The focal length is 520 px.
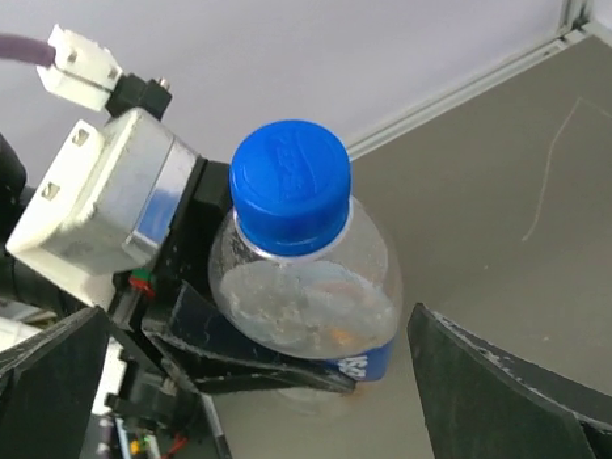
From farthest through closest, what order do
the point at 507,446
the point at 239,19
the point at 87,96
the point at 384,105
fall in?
1. the point at 384,105
2. the point at 239,19
3. the point at 87,96
4. the point at 507,446

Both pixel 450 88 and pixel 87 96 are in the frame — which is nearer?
pixel 87 96

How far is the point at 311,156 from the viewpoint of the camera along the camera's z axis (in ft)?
0.396

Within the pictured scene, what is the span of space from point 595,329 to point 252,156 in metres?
0.565

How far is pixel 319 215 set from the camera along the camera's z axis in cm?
11.9

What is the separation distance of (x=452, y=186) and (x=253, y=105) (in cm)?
29.4

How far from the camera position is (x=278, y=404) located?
0.606 metres

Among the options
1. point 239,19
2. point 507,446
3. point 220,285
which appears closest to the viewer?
point 507,446

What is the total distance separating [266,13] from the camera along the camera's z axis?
63.0cm

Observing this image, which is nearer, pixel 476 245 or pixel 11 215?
pixel 11 215

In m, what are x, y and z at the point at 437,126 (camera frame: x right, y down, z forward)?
(0.190, -0.149, 0.767)

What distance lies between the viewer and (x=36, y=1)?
512mm

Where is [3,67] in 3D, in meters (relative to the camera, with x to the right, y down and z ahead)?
(-0.332, -0.178, 0.544)

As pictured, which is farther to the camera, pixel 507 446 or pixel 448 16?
pixel 448 16

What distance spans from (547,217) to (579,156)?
3.98 inches

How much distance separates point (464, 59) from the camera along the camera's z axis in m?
0.822

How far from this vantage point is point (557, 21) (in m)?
0.839

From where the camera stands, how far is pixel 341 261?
6.16 inches

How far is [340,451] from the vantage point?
0.562 m

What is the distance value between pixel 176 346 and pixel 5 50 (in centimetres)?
11.4

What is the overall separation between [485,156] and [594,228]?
16.5cm

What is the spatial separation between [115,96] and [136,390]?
1.334 feet

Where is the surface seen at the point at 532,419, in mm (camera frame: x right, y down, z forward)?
(36, 31, 84)
